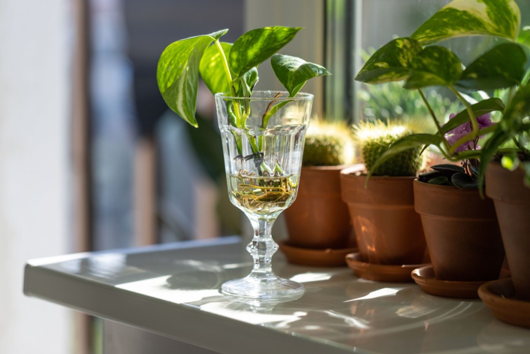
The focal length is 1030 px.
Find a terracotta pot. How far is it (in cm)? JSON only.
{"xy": [459, 232], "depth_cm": 73.4}
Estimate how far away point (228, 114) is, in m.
0.742
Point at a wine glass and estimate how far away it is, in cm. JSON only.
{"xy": [263, 177], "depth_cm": 74.1}
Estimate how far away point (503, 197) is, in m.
0.655
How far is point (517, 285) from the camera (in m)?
0.676
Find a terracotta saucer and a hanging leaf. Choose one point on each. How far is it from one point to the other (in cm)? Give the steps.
Terracotta saucer: at (380, 270), depth: about 79.5 cm
Hanging leaf: at (182, 73), depth: about 73.6 cm
Gap across the image: about 20.8 cm
Depth gap = 79.5 - 73.6 = 5.9 cm
Straight-line distance = sqrt(gap across the image^2 + depth gap^2) = sqrt(20.8^2 + 5.9^2) = 21.6 cm
